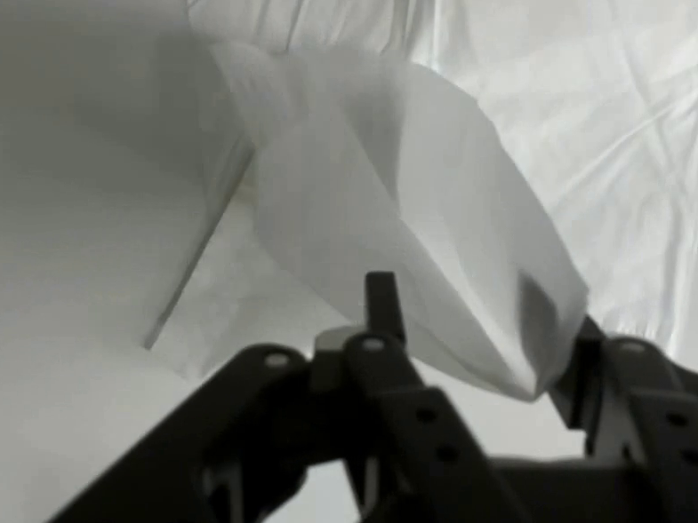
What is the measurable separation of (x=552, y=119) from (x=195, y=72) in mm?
146

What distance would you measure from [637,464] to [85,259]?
0.276 m

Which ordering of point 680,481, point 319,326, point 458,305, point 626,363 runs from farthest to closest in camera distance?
point 319,326 > point 458,305 > point 626,363 > point 680,481

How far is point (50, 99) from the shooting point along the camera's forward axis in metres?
0.281

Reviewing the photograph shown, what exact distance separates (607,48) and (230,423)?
0.209 metres

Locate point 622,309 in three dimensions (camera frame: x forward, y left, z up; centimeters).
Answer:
(28.2, -11.8, -2.1)

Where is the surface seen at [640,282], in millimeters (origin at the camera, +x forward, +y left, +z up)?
(277, -123, -9)

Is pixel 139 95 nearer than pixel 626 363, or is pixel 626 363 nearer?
pixel 626 363

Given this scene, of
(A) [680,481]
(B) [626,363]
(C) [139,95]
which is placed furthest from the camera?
(C) [139,95]

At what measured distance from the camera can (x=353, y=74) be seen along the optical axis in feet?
0.791

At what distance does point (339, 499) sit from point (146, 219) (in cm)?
18.3

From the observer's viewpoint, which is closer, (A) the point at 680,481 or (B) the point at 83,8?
(A) the point at 680,481

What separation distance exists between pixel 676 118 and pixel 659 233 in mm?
47

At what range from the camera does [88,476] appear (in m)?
0.370

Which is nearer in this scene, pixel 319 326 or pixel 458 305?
pixel 458 305

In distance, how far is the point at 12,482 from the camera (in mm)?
381

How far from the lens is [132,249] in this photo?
1.002ft

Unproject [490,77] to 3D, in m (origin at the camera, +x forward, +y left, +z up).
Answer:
(0.251, -0.055, 0.071)

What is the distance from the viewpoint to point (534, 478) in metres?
0.094

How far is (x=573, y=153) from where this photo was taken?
25.8cm

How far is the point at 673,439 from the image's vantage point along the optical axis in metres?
0.093

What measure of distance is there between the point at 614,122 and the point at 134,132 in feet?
0.650

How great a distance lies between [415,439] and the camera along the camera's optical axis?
9.2cm
